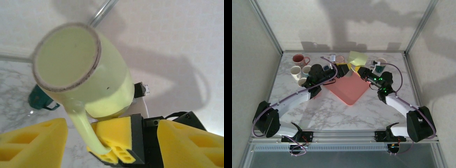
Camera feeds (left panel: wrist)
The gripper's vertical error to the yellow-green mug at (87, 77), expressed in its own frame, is three centimetres up.
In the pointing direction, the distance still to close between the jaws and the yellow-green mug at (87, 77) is one centimetre.
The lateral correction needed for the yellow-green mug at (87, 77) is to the left.
